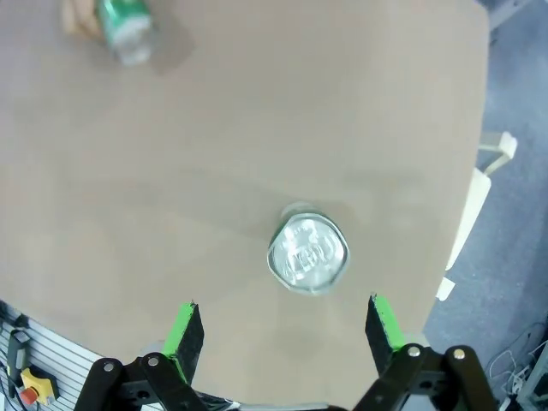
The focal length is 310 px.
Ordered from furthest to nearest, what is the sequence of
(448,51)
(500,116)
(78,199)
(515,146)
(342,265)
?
(500,116)
(515,146)
(78,199)
(448,51)
(342,265)

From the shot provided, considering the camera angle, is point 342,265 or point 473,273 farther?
point 473,273

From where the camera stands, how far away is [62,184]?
34.1 centimetres

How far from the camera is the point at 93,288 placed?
352 mm

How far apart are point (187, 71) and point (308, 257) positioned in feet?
0.830

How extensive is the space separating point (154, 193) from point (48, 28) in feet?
1.065

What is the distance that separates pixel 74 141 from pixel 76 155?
1.9 centimetres

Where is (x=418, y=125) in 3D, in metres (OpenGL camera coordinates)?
(0.162, 0.092, -0.315)

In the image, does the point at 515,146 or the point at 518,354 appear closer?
the point at 515,146

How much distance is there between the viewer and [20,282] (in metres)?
0.360

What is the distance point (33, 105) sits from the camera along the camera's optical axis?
334mm

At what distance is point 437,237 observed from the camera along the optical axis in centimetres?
32.6

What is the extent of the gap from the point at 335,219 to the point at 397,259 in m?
0.087

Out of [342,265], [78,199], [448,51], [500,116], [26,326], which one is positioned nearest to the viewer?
[342,265]

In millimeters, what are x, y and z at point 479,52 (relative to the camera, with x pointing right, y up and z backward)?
(264, 198, -300)

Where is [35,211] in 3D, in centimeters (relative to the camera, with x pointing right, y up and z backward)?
(-33.2, -0.4, -34.7)

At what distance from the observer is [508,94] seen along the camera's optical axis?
3.619ft

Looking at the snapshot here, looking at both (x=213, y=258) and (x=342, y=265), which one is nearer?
(x=342, y=265)

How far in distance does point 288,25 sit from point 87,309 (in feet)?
1.441

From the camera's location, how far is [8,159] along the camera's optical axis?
343 mm

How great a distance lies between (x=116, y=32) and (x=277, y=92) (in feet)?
0.636

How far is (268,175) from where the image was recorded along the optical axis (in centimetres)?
32.8

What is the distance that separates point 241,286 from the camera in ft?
1.119
